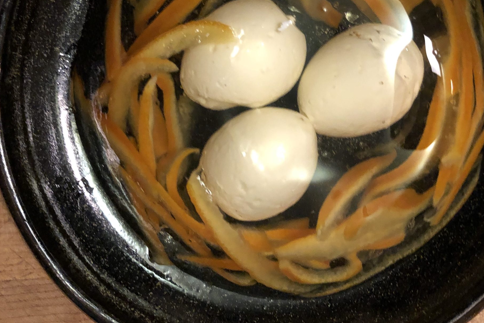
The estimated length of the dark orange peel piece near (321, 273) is 0.034 m.
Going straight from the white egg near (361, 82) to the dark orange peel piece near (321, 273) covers 0.086 m.
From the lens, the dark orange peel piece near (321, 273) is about 0.231 m away.
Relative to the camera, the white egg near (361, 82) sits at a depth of 0.217 m.
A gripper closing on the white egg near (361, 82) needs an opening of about 0.043 m.
